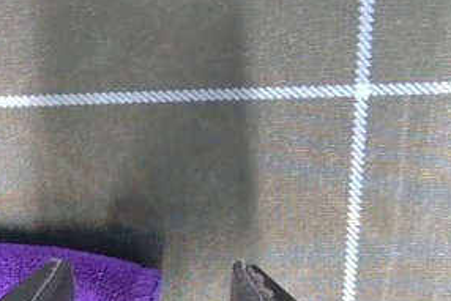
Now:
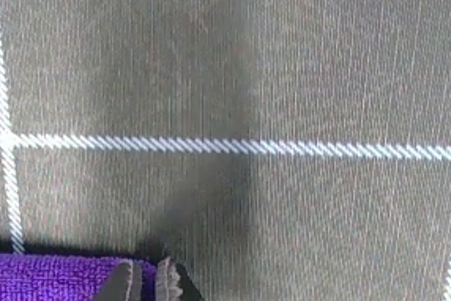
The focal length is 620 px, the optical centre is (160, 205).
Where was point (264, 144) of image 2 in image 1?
[178, 93]
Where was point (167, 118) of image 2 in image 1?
[92, 74]
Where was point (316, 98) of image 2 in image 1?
[220, 48]
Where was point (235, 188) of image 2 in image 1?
[158, 136]
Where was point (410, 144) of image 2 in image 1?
[305, 85]
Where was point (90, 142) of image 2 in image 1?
[25, 101]
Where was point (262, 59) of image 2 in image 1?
[170, 16]
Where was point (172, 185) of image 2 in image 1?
[101, 136]
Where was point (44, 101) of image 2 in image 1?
out of view
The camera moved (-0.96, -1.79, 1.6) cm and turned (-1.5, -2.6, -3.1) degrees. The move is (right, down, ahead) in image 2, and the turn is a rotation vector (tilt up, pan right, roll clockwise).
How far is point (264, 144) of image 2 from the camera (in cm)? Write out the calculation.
In image 1: (178, 93)
Lens distortion: small
Corrected for the turn = (178, 93) rotated by (1.5, 2.6, 3.1) degrees = (213, 78)
Shift in y = 78 - 144 = -66 px
Pixels from centre = 78 - 205 = -127 px
Depth = (focal length × move down - pixels from centre × move ahead) / shift = (620 × (-1.79) - (-127) × 1.6) / (-66) = (-1109.8 - (-203.2)) / (-66) = -906.6 / (-66) = 13.7 cm
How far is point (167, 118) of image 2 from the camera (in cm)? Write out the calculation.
In image 1: (92, 74)
Lens distortion: small
Corrected for the turn = (92, 74) rotated by (1.5, 2.6, 3.1) degrees = (128, 55)
Shift in y = 55 - 118 = -63 px
Pixels from centre = 55 - 205 = -150 px
Depth = (focal length × move down - pixels from centre × move ahead) / shift = (620 × (-1.79) - (-150) × 1.6) / (-63) = (-1109.8 - (-240)) / (-63) = -869.8 / (-63) = 13.8 cm
